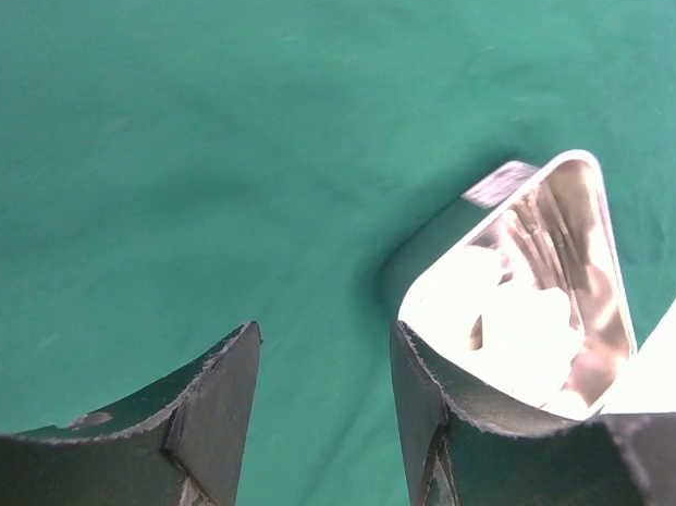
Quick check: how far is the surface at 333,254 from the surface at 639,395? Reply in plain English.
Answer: The surface at 639,395 lies at a distance from the surface at 333,254 of about 46.9 cm.
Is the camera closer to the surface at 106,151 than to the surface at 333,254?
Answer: yes
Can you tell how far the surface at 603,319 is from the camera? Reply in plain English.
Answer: The camera sees the surface at 603,319 at a depth of 34.7 cm.
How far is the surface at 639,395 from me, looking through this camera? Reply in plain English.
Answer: As far as I can tell, the surface at 639,395 is 49.0 cm from the camera.
